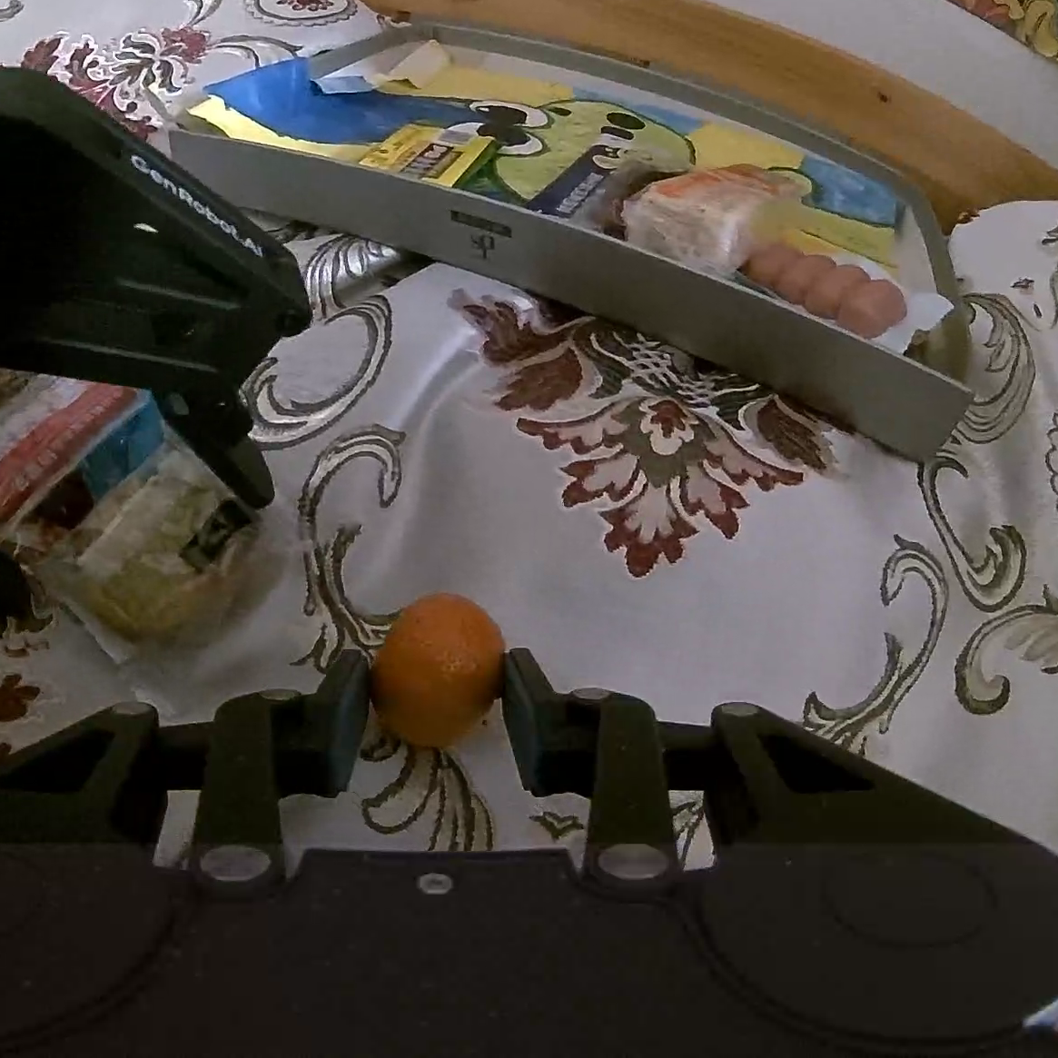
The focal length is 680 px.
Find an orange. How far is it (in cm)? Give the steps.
Pixel: (440, 657)
Endpoints: (396, 734), (480, 608)
Apparent size = √((480 − 396)² + (734 − 608)²) = 151 px
Real size ≈ 3.0 cm
Depth = focal length × real size / apparent size = 680 × 3.0 / 151 = 13.5 cm
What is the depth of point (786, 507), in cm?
18.0
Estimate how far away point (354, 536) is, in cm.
20.1
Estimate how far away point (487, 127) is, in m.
0.344
